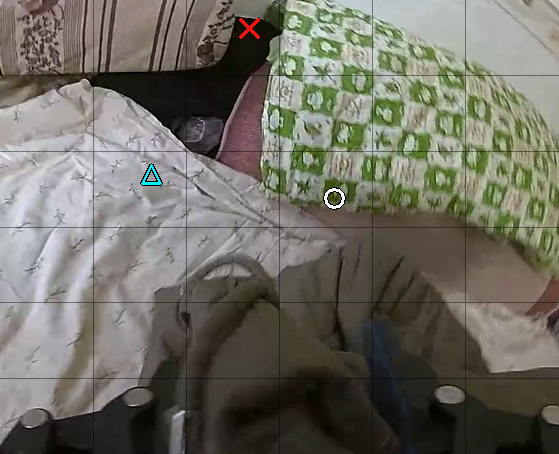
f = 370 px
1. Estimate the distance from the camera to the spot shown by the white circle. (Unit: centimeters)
50.2 cm
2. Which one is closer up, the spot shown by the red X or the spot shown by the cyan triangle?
The spot shown by the cyan triangle
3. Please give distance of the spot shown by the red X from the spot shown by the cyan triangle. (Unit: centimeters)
34.6 cm
